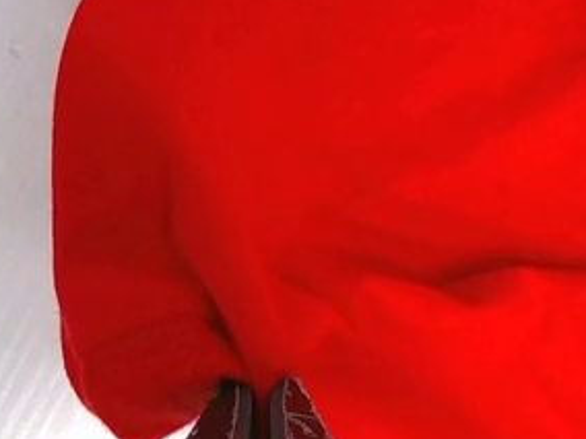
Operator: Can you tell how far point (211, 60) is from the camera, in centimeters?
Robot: roughly 20.1 centimeters
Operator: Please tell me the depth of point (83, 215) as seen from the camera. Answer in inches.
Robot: roughly 7.4 inches
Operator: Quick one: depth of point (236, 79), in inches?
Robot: roughly 8.0 inches
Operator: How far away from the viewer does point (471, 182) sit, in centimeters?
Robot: roughly 21.5 centimeters
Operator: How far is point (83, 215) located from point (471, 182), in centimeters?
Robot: roughly 9.9 centimeters
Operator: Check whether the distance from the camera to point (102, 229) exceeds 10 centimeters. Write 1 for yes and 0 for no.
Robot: 1
